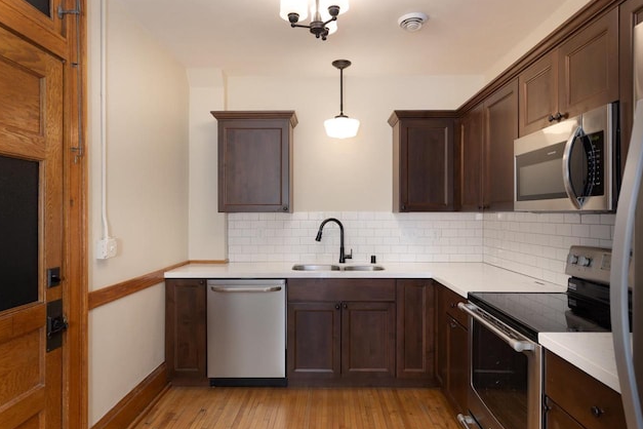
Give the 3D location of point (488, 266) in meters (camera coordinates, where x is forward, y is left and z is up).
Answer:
(3.33, -1.41, -0.44)

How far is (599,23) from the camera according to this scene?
1605 mm

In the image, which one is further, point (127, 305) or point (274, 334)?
point (274, 334)

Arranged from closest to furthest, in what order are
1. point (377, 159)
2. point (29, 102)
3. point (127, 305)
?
point (29, 102) < point (127, 305) < point (377, 159)

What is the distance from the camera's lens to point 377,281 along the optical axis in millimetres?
2966

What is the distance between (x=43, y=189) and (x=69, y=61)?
0.63m

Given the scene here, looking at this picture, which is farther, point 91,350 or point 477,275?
point 477,275

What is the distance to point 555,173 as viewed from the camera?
1790 mm

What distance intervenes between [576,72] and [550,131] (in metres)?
0.27

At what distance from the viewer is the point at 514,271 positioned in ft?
9.83

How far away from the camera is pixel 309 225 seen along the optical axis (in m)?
3.62

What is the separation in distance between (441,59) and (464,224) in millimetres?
1449

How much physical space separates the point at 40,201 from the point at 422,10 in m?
2.31

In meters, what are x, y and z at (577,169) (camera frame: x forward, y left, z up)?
(1.62, -1.06, 0.18)

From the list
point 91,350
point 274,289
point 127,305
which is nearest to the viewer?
point 91,350

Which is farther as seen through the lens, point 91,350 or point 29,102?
point 91,350

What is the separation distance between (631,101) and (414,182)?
1912 mm

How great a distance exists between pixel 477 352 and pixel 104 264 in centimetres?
210

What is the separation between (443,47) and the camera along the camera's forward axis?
3002 mm

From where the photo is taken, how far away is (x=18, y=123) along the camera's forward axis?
5.02 ft

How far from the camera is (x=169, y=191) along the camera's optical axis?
307cm

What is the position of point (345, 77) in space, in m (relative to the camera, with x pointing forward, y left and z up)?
(3.61, -0.22, 1.25)

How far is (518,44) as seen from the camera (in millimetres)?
2929
